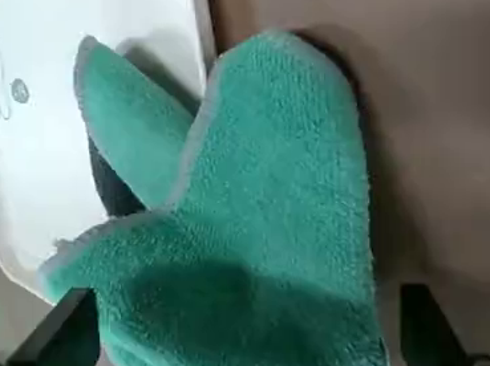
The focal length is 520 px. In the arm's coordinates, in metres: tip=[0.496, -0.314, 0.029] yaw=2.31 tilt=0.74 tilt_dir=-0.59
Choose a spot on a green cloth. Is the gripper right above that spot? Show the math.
Green cloth: at (235, 226)
Spot straight below the gripper: (253, 288)
Error right in the image ≈ -0.007 m
Error up in the image ≈ 0.019 m
Image right, in the arm's axes = (cos(yaw), sin(yaw)) = (cos(2.31), sin(2.31)) = (-0.674, 0.739)
Image up, in the arm's axes = (-sin(yaw), cos(yaw)) = (-0.739, -0.674)
Move = error right × image right + error up × image up = -0.007 × (-0.674, 0.739) + 0.019 × (-0.739, -0.674) = (-0.009, -0.018) m
Target = tip + move = (0.496, -0.314) + (-0.009, -0.018) = (0.487, -0.332) m
Distance to move = √((-0.009)² + (-0.018)²) = 0.02012 m
Lined up (within 0.02 m)? 0.02012 ≥ 0.02, so no
